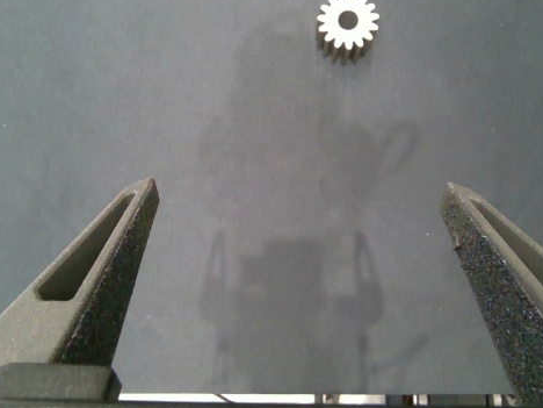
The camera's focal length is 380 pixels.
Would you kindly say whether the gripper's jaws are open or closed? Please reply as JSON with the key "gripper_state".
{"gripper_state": "open"}
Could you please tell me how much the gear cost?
Sorry, the photo can't show that.
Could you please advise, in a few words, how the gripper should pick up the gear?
Grip opposite sides gently, please.
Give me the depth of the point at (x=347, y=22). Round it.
11 in
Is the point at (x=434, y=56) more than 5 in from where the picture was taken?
yes
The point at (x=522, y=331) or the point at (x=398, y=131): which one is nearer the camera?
the point at (x=522, y=331)
